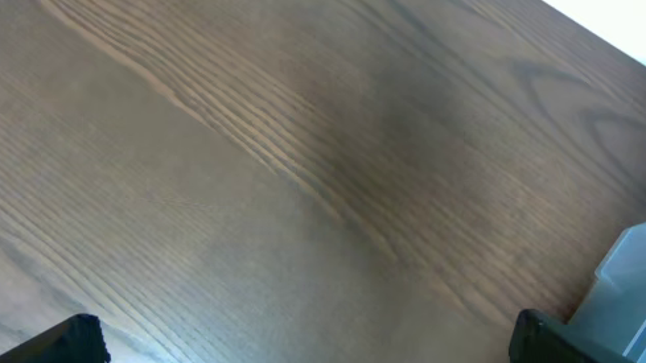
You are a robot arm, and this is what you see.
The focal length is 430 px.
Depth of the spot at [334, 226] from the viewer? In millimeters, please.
Approx. 399mm.
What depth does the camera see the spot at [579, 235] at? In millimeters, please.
Approx. 434mm.
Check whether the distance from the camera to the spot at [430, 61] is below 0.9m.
Yes.
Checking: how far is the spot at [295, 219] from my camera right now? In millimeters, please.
Approx. 395mm.
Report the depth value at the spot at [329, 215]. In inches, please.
Approx. 15.8in.
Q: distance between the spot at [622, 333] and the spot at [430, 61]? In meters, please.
Approx. 0.296m.
